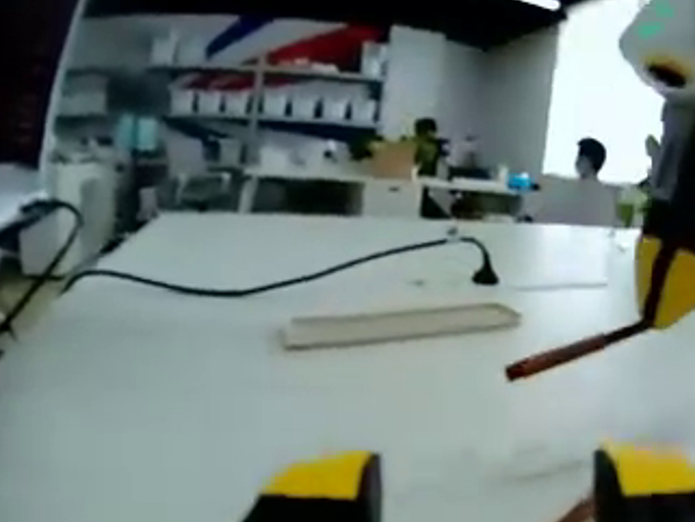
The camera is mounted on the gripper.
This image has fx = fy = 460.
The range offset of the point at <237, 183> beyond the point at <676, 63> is 4.02 m.
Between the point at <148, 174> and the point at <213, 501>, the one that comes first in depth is the point at <213, 501>.
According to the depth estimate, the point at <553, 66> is 3.98 m from the camera.
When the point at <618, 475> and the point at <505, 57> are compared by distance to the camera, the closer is the point at <618, 475>.
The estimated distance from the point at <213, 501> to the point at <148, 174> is 4.36 m.
